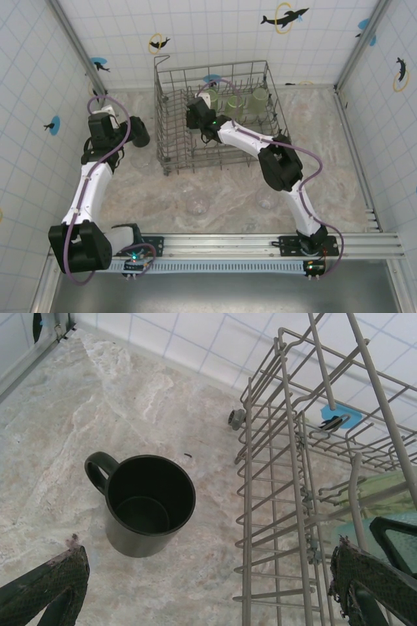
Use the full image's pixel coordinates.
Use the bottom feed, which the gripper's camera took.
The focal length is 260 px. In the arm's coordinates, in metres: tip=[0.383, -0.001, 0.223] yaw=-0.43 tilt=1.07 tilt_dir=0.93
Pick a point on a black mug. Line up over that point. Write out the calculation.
Black mug: pixel (146, 504)
Where the gripper would land: (138, 602)
Gap right in the picture: about -0.005 m, after correcting for the viewing angle (in raw pixels, the point is right of the landing spot)
Gap up in the picture: about 0.109 m
Picture right, in the arm's axes = (cos(yaw), sin(yaw)) = (cos(-0.43), sin(-0.43)) = (0.909, -0.417)
Picture up, in the arm's axes = (-sin(yaw), cos(yaw)) = (0.417, 0.909)
Move = gap right * picture right + gap up * picture up = -0.005 * (0.909, -0.417) + 0.109 * (0.417, 0.909) = (0.041, 0.101) m
Goal = tip + move = (0.383, -0.001) + (0.041, 0.101) = (0.424, 0.100) m
Distance to move = sqrt(0.041^2 + 0.101^2) = 0.109 m
Lined up to begin with (within 0.02 m)? 0.109 >= 0.02, so no
